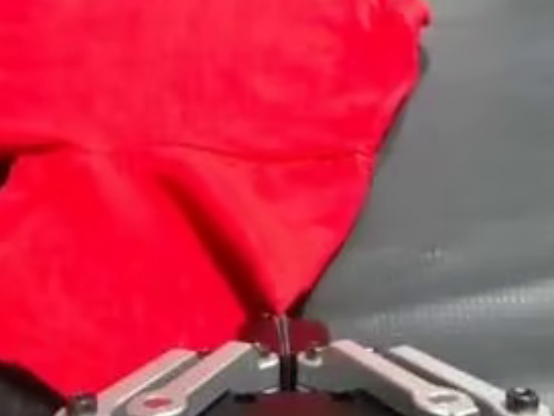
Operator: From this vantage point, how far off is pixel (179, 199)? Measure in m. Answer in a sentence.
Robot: That's 0.266 meters.
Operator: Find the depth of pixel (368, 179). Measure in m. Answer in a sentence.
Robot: It's 0.279 meters away.
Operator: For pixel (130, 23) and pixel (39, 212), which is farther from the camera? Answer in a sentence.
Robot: The more distant is pixel (130, 23).
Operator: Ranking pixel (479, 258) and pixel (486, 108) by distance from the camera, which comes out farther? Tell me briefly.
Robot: Pixel (486, 108), by depth.
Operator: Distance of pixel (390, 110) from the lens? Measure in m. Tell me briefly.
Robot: Estimated at 0.305 meters.
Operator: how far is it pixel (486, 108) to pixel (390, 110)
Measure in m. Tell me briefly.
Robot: 0.044 meters or so.
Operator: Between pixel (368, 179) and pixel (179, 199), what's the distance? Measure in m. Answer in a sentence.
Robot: That's roughly 0.078 meters.
